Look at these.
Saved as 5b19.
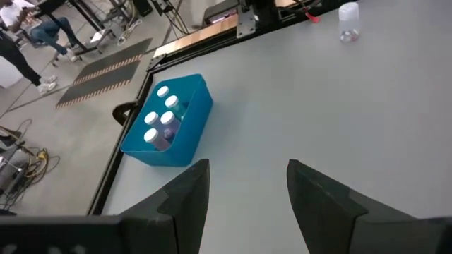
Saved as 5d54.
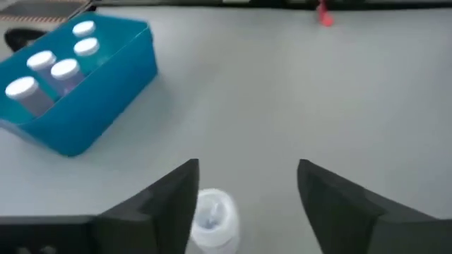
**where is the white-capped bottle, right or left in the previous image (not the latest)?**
right

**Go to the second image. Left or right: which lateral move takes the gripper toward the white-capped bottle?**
left

